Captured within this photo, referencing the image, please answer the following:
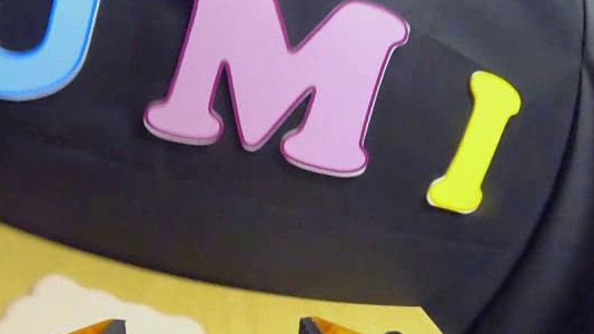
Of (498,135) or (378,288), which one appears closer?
(498,135)

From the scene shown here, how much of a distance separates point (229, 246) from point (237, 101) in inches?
11.25

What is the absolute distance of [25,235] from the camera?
558mm

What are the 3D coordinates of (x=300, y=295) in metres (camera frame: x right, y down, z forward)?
(0.018, 0.292, 0.677)

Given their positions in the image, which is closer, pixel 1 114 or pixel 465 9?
pixel 1 114

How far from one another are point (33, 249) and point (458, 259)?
2.909ft

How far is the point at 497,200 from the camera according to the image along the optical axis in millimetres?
676

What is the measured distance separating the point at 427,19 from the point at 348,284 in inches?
22.23

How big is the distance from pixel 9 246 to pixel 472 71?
0.930 meters

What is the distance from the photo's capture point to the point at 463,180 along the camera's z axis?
63.3 cm

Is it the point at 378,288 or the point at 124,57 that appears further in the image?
the point at 378,288

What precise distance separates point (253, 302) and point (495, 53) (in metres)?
0.682

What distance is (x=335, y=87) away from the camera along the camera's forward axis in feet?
1.696

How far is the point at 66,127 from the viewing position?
0.450 m

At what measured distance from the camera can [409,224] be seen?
0.644 meters

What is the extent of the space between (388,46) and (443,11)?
0.136 metres

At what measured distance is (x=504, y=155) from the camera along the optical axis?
633mm

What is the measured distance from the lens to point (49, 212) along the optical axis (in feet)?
1.712

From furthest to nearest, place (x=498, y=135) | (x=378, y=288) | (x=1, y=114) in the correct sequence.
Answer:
(x=378, y=288) > (x=498, y=135) > (x=1, y=114)

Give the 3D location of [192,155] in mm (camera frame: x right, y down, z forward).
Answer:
(-154, -20, 512)

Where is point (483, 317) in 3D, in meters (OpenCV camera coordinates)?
(0.568, 0.479, 0.846)

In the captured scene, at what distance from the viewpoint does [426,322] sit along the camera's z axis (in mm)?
702

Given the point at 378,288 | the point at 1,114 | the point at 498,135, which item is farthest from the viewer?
the point at 378,288
